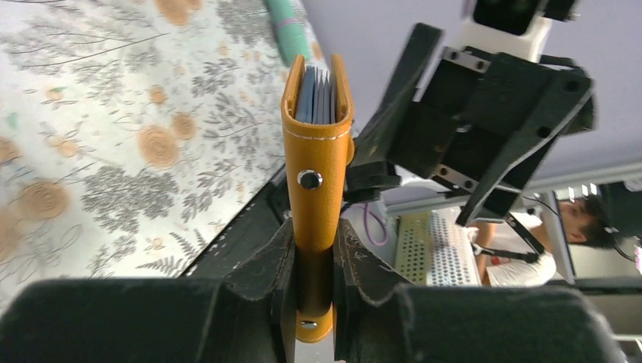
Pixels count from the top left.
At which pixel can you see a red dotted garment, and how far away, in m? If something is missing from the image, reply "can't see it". can't see it
How far off is the spot at (285,180) from whoever took this picture? around 0.470 m
Is it the case that the spot at (106,193) is closer to the camera than the spot at (302,280)? (Y/N) N
Where in the image can you see the folded card holder? If something is missing from the image, reply "can't see it". (314,136)
